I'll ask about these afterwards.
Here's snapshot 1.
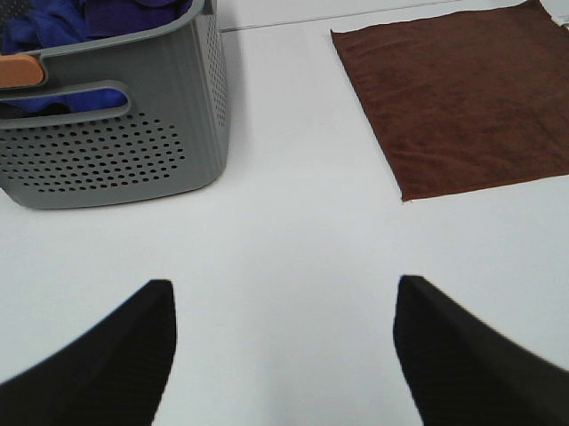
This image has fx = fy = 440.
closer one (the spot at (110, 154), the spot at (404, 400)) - the spot at (404, 400)
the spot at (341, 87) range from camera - 577 mm
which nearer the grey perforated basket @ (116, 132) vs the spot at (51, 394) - the spot at (51, 394)
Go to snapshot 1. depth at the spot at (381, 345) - 360 mm
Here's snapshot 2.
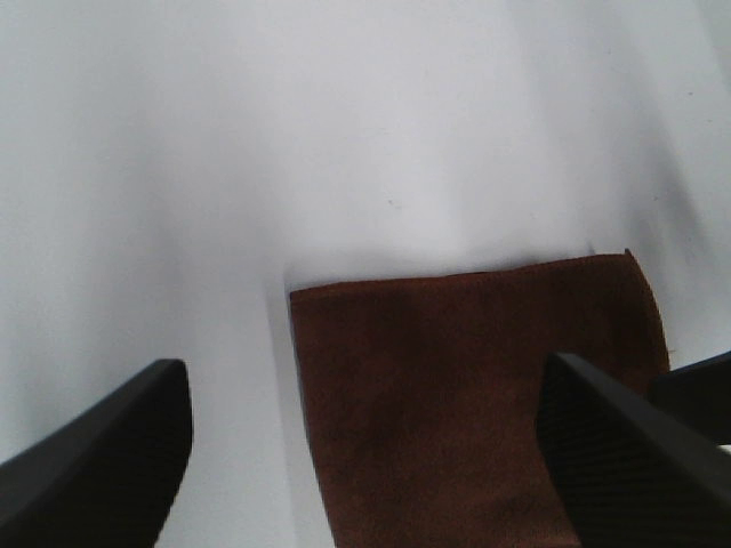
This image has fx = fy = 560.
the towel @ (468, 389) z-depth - 253 mm
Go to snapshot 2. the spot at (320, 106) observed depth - 267 mm
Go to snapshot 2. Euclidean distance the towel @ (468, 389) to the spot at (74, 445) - 195 mm
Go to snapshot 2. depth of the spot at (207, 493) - 217 mm
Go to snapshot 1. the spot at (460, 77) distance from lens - 570 mm
